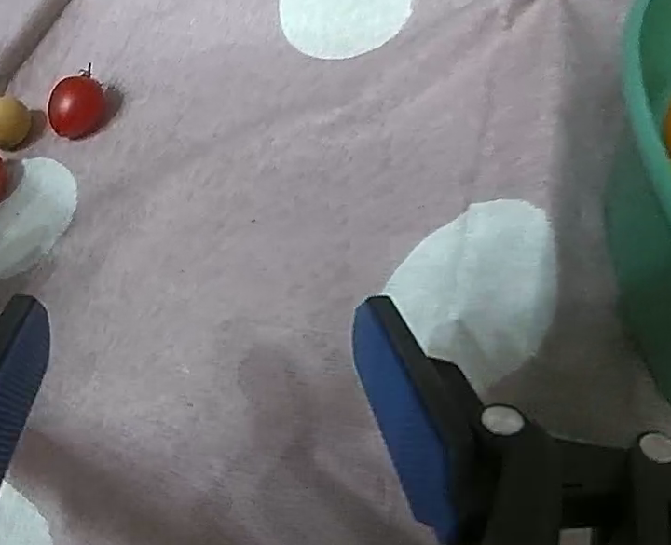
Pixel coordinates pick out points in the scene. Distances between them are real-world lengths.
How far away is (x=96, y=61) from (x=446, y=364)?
261 mm

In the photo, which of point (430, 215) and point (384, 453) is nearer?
point (384, 453)

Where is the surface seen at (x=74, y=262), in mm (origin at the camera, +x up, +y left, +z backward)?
(2, 105, -217)

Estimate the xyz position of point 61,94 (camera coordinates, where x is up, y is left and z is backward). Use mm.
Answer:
(82, 128, -238)

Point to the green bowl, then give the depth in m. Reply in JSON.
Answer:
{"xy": [668, 204], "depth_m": 0.123}

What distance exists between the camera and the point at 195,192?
0.229 metres

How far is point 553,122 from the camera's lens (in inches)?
7.55

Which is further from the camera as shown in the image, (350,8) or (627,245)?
(350,8)

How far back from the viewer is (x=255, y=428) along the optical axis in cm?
17.7

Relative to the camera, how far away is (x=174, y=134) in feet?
0.812

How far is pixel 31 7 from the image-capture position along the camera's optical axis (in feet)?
0.868

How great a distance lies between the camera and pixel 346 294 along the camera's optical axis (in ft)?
0.657

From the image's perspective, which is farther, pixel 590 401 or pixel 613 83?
pixel 613 83

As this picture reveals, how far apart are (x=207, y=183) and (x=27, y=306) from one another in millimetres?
135

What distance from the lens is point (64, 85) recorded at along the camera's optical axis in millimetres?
240

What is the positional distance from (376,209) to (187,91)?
0.117 meters

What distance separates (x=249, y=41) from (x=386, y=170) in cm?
11.2

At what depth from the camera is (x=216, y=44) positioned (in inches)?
10.78
